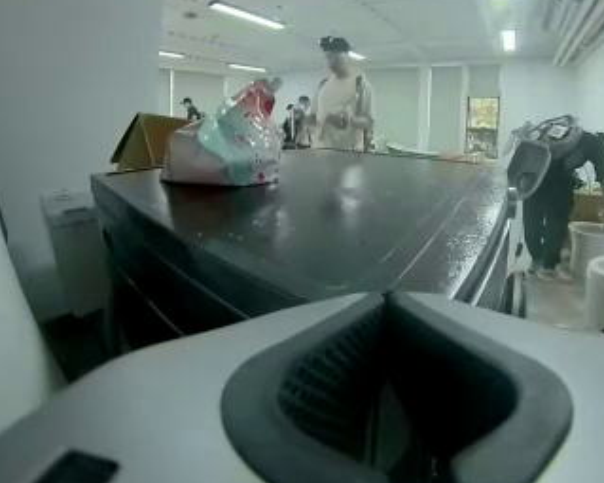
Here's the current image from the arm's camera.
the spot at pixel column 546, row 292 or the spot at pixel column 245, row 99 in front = the spot at pixel column 245, row 99
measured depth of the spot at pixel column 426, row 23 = 3.0 m
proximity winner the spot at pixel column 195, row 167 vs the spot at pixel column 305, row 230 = the spot at pixel column 305, row 230
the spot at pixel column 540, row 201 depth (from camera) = 1.6 m
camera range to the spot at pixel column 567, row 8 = 1.6 m
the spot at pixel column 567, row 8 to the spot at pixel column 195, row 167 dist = 4.0 m
